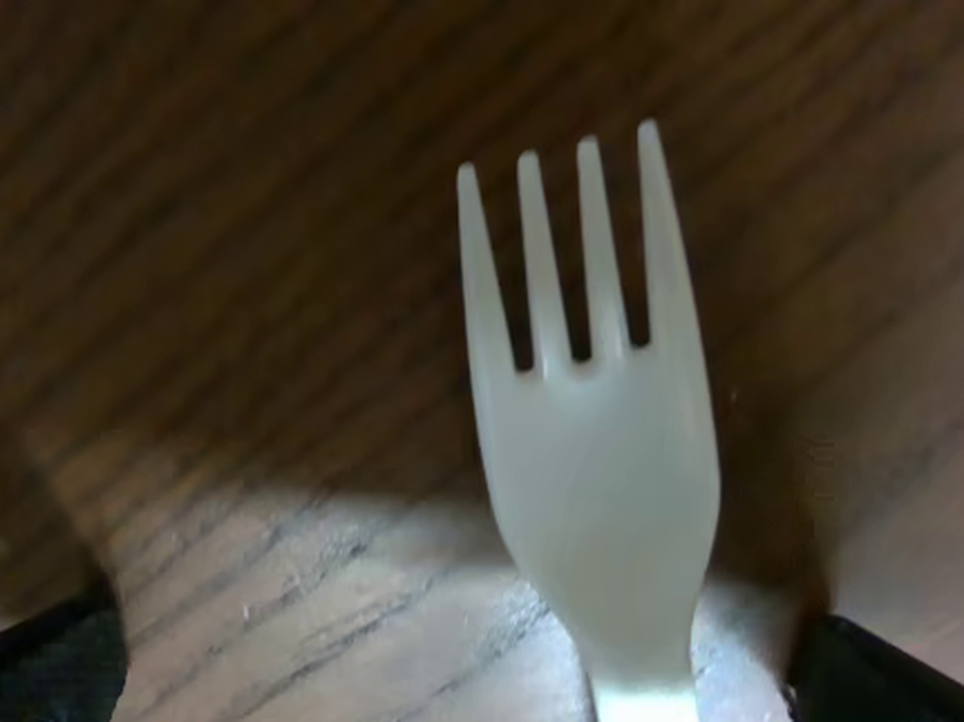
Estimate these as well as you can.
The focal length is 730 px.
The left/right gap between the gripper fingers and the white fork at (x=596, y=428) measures 17 millimeters right.
